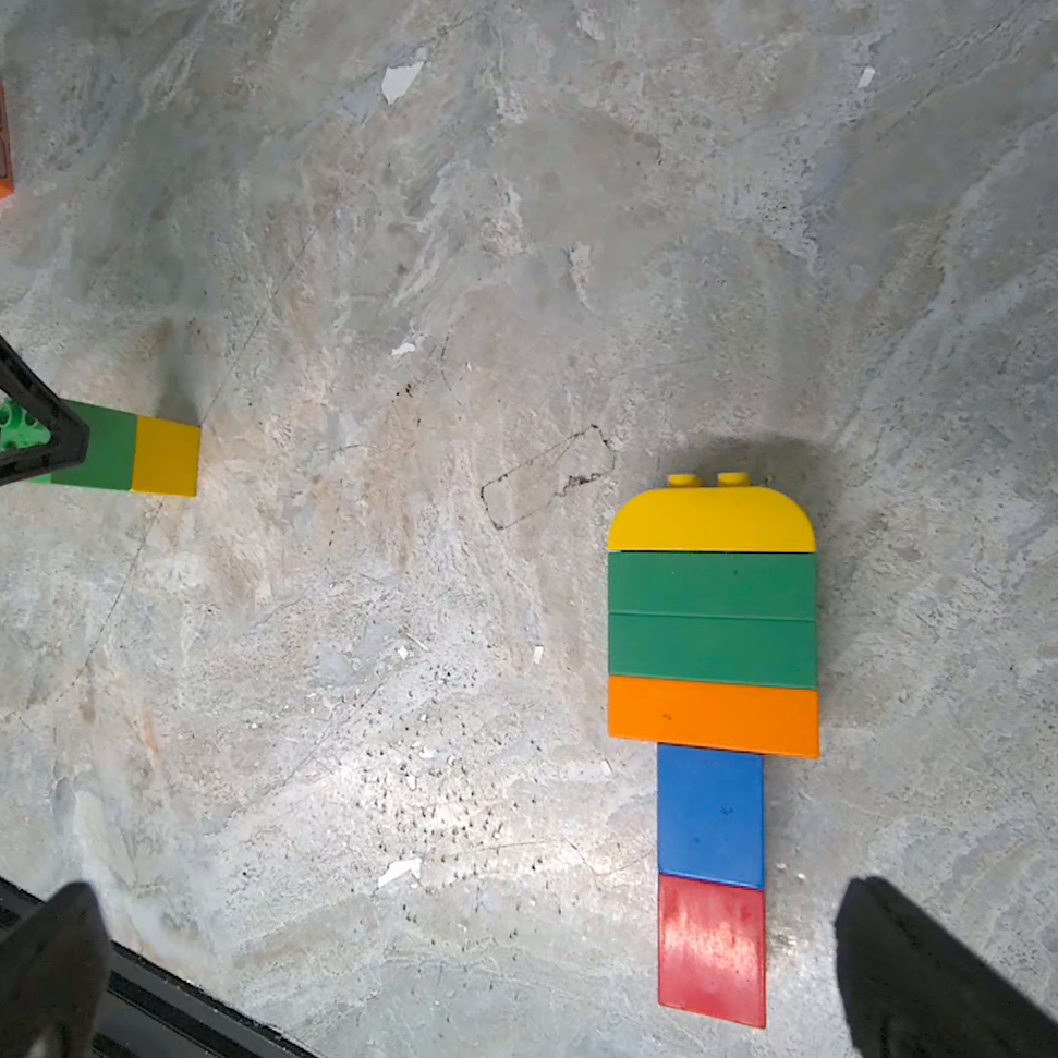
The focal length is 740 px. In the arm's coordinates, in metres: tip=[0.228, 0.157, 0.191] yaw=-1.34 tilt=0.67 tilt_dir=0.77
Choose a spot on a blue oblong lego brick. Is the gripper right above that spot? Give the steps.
Blue oblong lego brick: at (712, 785)
Where the gripper would land: (641, 722)
Gap right in the picture: about 0.022 m
Gap up in the picture: about -0.016 m
Picture right, in the arm's axes = (cos(yaw), sin(yaw)) = (cos(-1.34), sin(-1.34)) = (0.229, -0.973)
Picture up, in the arm's axes = (-sin(yaw), cos(yaw)) = (0.973, 0.229)
Move = gap right * picture right + gap up * picture up = 0.022 * (0.229, -0.973) + (-0.016) * (0.973, 0.229) = (-0.011, -0.025) m
Target = tip + move = (0.228, 0.157) + (-0.011, -0.025) = (0.217, 0.132) m
Distance to move = sqrt((-0.011)^2 + (-0.025)^2) = 0.027 m
Lined up (within 0.02 m)? 0.027 >= 0.02, so no
